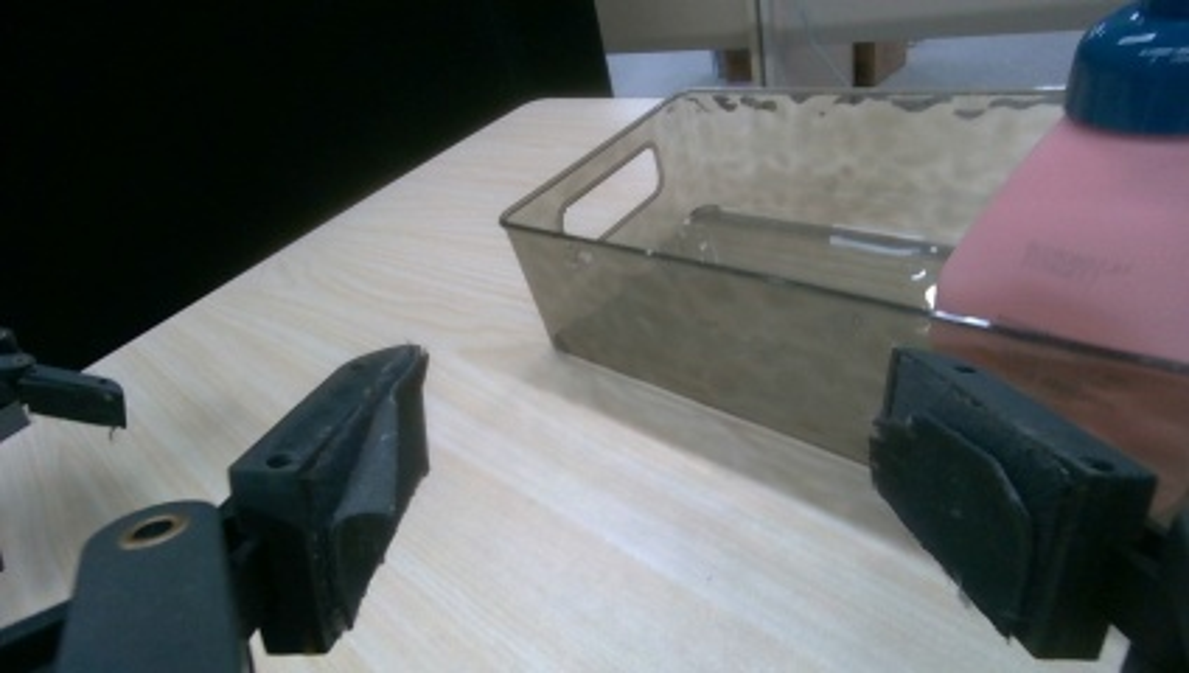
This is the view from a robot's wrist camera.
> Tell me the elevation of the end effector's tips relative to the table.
118mm
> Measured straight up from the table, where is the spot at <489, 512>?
0mm
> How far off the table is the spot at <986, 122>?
62mm
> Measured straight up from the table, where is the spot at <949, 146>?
51mm
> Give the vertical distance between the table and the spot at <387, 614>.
0mm
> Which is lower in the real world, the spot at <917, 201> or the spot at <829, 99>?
The spot at <917, 201>
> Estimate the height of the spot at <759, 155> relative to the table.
39mm
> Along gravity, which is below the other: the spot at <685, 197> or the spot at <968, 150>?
The spot at <685, 197>
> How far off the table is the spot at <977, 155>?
47mm
